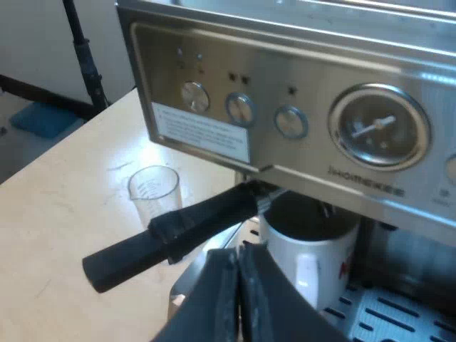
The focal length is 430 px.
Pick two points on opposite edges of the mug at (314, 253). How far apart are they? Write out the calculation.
Physical size ~ 8.1 cm
Endpoints: (261, 234), (349, 266)
Size in pixels = sqrt((349 - 261)**2 + (266 - 234)**2) = 94 px
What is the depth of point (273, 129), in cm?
23.9
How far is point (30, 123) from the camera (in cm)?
208.4
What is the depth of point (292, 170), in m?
0.250
